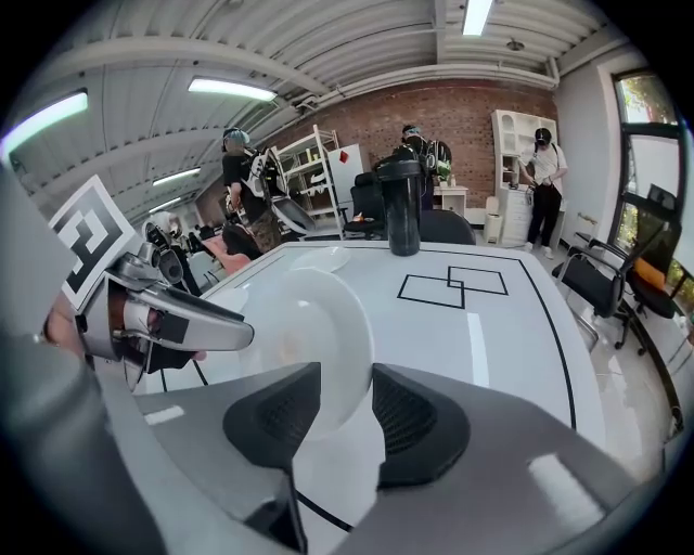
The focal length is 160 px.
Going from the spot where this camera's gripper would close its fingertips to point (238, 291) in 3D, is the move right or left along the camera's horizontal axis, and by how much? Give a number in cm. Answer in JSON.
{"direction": "left", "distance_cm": 26.0}

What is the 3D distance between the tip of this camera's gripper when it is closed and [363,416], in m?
0.066

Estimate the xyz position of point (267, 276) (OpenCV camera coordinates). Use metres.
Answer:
(-0.210, -0.014, 0.404)

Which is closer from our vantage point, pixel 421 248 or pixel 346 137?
pixel 421 248

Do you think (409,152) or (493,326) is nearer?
(493,326)

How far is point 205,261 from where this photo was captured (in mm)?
2479

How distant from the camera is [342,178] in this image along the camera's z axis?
2307 millimetres

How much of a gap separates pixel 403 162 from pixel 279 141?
4130 millimetres

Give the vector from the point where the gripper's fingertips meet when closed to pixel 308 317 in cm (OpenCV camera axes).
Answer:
(-2.6, -2.4, 2.7)

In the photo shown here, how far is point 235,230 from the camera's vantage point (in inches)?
64.07

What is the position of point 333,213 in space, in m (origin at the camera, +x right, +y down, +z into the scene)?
(-0.302, -1.466, 3.314)

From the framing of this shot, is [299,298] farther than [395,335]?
No

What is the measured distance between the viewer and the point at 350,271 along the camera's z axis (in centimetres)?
33.5

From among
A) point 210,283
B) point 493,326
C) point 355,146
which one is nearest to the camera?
point 493,326

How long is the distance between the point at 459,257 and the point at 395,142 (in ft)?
9.730

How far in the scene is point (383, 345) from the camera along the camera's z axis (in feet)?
0.586

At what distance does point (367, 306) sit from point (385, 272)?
0.307ft

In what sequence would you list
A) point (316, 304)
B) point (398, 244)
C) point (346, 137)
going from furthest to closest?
point (346, 137) > point (398, 244) > point (316, 304)

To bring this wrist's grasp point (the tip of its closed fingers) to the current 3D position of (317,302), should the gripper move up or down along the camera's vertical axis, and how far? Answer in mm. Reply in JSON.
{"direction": "up", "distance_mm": 36}

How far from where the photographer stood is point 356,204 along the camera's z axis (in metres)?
2.238

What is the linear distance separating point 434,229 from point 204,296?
0.882 meters

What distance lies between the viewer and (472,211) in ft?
7.047

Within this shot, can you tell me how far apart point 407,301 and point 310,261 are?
0.884 feet

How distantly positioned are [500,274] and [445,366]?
211mm

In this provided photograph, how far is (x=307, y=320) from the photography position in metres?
0.133

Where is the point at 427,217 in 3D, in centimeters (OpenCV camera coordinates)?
(35.8, -29.0, 66.4)

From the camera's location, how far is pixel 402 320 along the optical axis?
7.93 inches
